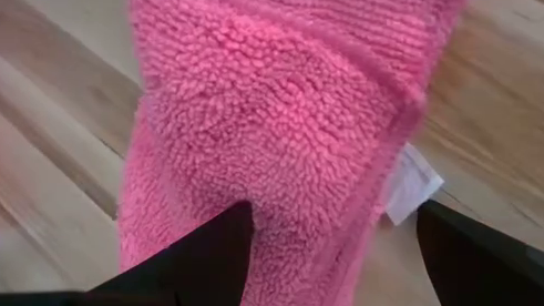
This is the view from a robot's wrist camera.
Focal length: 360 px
remaining TCP advance to the pink towel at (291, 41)?
Answer:
1.9cm from the fingertips.
The white tag on the left side of the tool?
Answer:
No.
What left-right and up-down translation of the end effector aligns it with the pink towel, leaving depth alone?
Answer:
Slide 1.5cm to the left and 5.0cm up.
